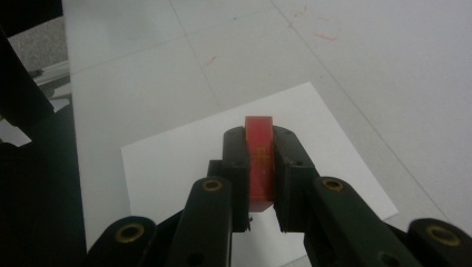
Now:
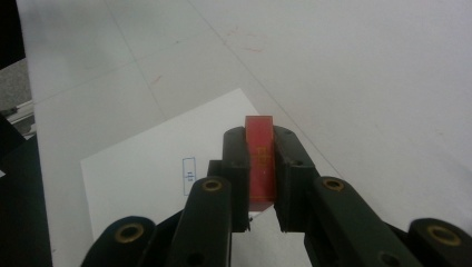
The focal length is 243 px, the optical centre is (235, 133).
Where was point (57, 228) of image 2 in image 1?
[94, 224]
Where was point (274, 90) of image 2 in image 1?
[351, 89]
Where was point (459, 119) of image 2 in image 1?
out of view
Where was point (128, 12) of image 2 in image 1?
out of view
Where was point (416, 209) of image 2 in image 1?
out of view
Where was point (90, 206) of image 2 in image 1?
[132, 203]
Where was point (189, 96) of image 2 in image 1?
[249, 84]
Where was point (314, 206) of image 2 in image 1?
on the gripper
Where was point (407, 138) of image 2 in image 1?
out of view
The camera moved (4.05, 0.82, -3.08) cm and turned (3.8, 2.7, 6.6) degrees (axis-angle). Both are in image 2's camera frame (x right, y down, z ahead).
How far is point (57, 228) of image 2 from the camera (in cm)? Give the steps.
Match in image 1: (94, 224)
Lens distortion: small
Corrected for the turn = (94, 224) rotated by (-3.8, -2.7, -6.6) degrees = (87, 263)
Shift in y = 263 - 228 = 35 px
Pixels from centre = 263 - 133 = 130 px
Depth = (focal length * move down - pixels from centre * move ahead) / shift = (243 * 0.82 - 130 * (-3.08)) / 35 = (199.26 - (-400.4)) / 35 = 599.66 / 35 = 17.1 cm
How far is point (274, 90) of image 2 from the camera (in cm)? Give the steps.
Match in image 1: (351, 89)
Lens distortion: small
Corrected for the turn = (351, 89) rotated by (-3.8, -2.7, -6.6) degrees = (331, 94)
Shift in x = 331 - 274 = 57 px
Pixels from centre = 331 - 235 = 96 px
Depth = (focal length * move right - pixels from centre * move ahead) / shift = (243 * 4.05 - 96 * (-3.08)) / 57 = (984.15 - (-295.68)) / 57 = 1279.83 / 57 = 22.5 cm
